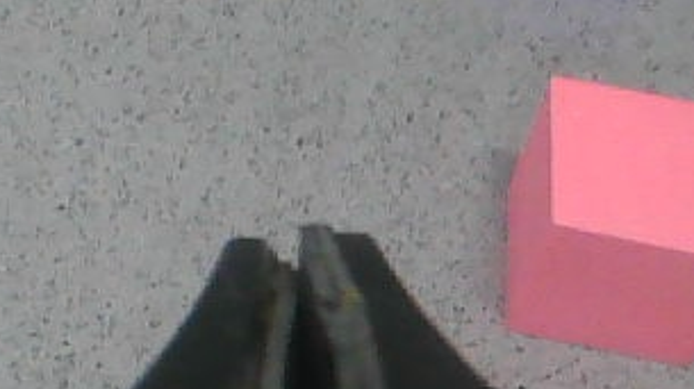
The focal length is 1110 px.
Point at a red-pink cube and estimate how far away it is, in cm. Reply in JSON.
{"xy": [633, 203], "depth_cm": 32.8}
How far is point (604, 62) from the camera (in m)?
0.454
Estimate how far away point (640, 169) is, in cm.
33.7
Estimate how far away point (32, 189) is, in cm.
38.3
